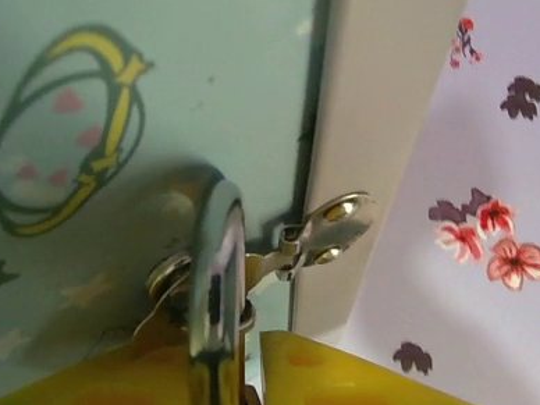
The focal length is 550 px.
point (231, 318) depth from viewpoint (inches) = 2.5
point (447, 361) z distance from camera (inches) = 25.0
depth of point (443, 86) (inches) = 27.1
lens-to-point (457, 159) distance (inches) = 26.5
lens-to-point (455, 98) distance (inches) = 26.9
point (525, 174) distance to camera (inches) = 26.3
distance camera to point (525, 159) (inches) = 26.4
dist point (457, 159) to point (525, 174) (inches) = 3.1
